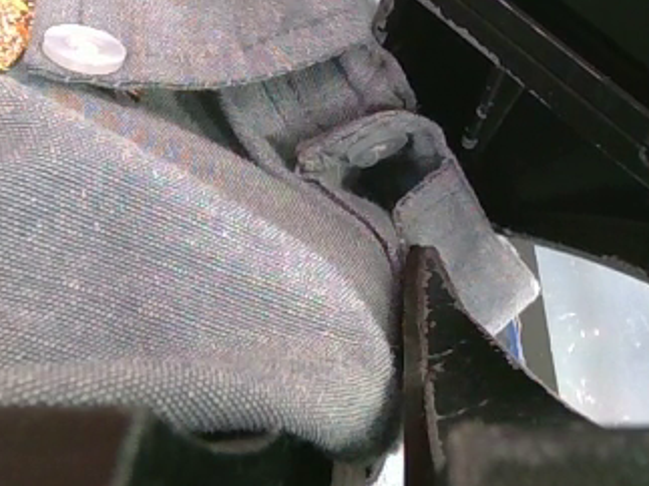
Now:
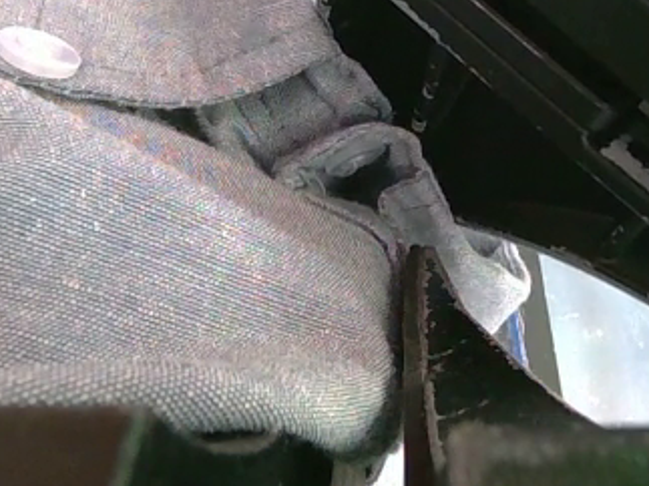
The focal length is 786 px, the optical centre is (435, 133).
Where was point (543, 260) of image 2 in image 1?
[543, 259]
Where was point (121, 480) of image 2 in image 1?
on the gripper
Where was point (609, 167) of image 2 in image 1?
moved
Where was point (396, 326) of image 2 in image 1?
on the gripper
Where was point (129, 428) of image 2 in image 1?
on the gripper
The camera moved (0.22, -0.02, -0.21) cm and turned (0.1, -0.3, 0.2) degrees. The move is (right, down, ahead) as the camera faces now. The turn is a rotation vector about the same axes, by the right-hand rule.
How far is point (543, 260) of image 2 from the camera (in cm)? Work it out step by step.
Same point in image 1: (543, 259)
Lens distortion: small
Corrected for the turn = (543, 259) rotated by (-0.1, 0.3, -0.2) degrees = (548, 260)
Shift in x = 548 - 543 = 5 px, too small to triangulate
Depth by eye ~ 42.9 cm
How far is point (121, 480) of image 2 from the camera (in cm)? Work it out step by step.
Same point in image 1: it moves with the camera, so can't triangulate
Depth by eye ~ 3.2 cm
